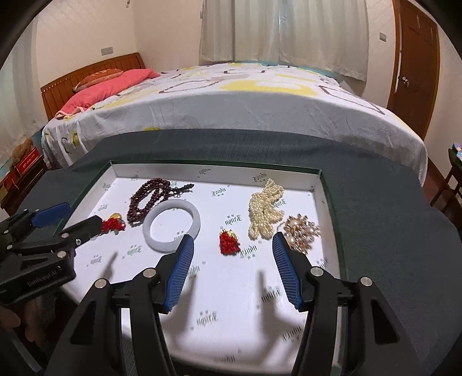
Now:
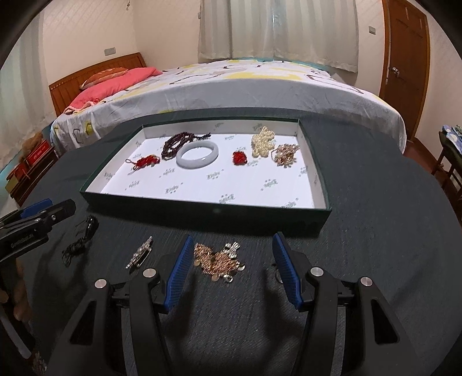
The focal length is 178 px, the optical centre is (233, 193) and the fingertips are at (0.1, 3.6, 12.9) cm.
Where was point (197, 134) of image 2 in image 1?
[174, 184]
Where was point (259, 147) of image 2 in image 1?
[260, 221]
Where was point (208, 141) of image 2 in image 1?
[187, 200]
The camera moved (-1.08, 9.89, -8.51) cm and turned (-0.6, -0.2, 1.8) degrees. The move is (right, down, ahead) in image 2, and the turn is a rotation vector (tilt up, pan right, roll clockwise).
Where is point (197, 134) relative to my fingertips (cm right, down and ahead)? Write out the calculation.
In image 1: (174, 184)
Lens distortion: small
Without the rotation = (174, 184) rotated by (0.6, 0.2, -1.8) degrees = (174, 184)
Disparity in y = 184 - 134 = 50 px
Pixels from centre = 184 - 193 = -9 px
Depth = (focal length * move down - pixels from centre * move ahead) / disparity = (178 * 9.89 - (-9) * (-8.51)) / 50 = (1760.42 - 76.59) / 50 = 1683.83 / 50 = 33.7 cm
Right of the camera ~ -7.3 cm
Down from the camera ~ -11.8 cm
From the fingertips = (right, down, depth) - fingertips = (-7.3, -11.8, 33.7) - (0.1, 3.6, 12.9) = (-7.4, -15.4, 20.8) cm
If I closed now, would that point be between the fingertips? no
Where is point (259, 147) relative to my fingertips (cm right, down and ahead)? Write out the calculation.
In image 1: (260, 221)
Lens distortion: small
Without the rotation = (260, 221) rotated by (0.6, 0.2, -1.8) degrees = (261, 218)
Disparity in y = 218 - 147 = 71 px
Pixels from centre = 218 - 193 = 25 px
Depth = (focal length * move down - pixels from centre * move ahead) / disparity = (178 * 9.89 - 25 * (-8.51)) / 71 = (1760.42 - (-212.75)) / 71 = 1973.17 / 71 = 27.8 cm
Right of the camera ~ 4.2 cm
Down from the camera ~ -7.5 cm
From the fingertips = (right, down, depth) - fingertips = (4.2, -7.5, 27.8) - (0.1, 3.6, 12.9) = (4.1, -11.1, 14.9) cm
If I closed now, would that point be between the fingertips? no
